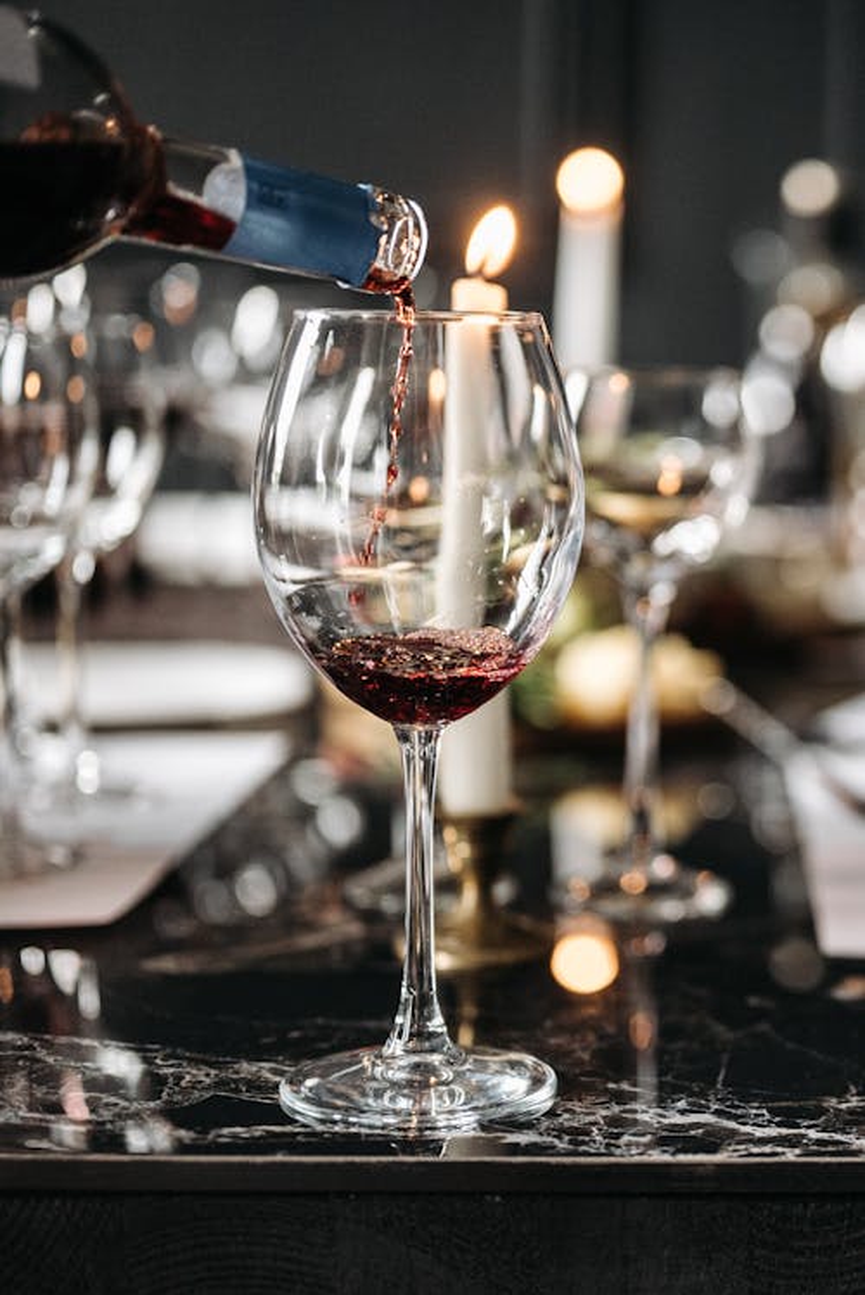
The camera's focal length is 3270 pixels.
1. the wine glass at pixel (421, 612) how wide
Measure in centimeters.
8 cm
2. I want to know how far the wine glass at pixel (421, 612) is from the camera. Measure in centimeters.
91 cm
3. Please compute the straight-line distance between the wine glass stem at pixel (419, 903) and the wine glass at pixel (421, 612). Measure in centimeters.
8 cm
4. Give me a length estimate for the blurred wine glass at pixel (646, 550). Measure in centimeters.
20 cm
5. The wine glass at pixel (421, 612) length (centimeters)?
23 cm
6. Work out how long the wine glass stem at pixel (419, 903) is. Measure in centimeters.
9 cm
7. The wine glass stem at pixel (419, 903) and the brass candle holder at pixel (480, 903): which one is nearer to the camera?
the wine glass stem
